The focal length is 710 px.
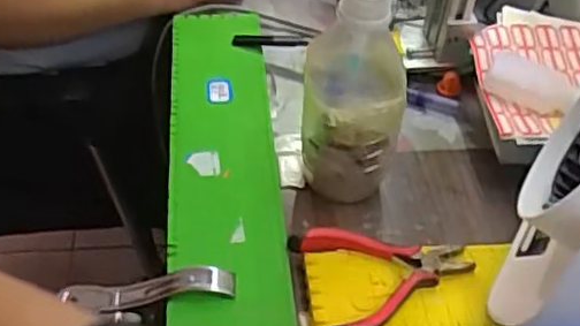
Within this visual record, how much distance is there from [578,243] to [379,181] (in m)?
0.187

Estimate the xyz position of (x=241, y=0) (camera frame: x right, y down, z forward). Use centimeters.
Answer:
(-5.1, -16.8, 73.1)

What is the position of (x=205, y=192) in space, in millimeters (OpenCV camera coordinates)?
(-64, 23, 537)

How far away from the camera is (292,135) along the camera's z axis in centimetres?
59.4

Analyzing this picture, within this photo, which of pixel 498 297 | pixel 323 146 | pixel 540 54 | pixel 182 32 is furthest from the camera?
pixel 182 32

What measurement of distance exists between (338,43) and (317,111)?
49 millimetres

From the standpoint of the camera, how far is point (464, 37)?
0.607m

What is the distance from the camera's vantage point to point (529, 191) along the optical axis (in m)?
0.443

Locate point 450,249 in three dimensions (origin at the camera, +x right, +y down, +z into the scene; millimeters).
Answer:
(107, 58, 488)

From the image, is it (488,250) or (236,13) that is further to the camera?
(236,13)

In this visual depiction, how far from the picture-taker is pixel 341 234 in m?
0.487

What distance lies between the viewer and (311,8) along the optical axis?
72.8 cm

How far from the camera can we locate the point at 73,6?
0.625m

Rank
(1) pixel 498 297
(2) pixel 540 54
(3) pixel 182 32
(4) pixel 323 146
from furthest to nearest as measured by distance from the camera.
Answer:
(3) pixel 182 32 > (2) pixel 540 54 > (4) pixel 323 146 > (1) pixel 498 297

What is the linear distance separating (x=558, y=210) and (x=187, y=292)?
228 millimetres

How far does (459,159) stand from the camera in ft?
1.894

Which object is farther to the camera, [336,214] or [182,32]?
[182,32]

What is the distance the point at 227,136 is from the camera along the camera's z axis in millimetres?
576

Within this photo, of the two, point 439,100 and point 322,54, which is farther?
point 439,100

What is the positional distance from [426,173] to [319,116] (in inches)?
4.97

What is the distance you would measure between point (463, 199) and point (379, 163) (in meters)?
0.084

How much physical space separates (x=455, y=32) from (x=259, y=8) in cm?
21.7

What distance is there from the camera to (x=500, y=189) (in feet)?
1.828
